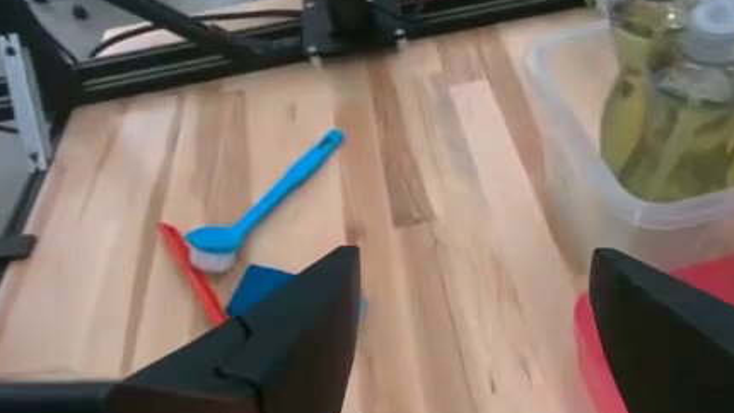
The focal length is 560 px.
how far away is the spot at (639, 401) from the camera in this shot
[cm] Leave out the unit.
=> 8.5
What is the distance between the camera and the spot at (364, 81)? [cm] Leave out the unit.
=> 61.7
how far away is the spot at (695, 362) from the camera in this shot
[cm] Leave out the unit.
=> 6.9
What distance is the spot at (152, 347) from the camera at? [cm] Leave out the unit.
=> 42.9
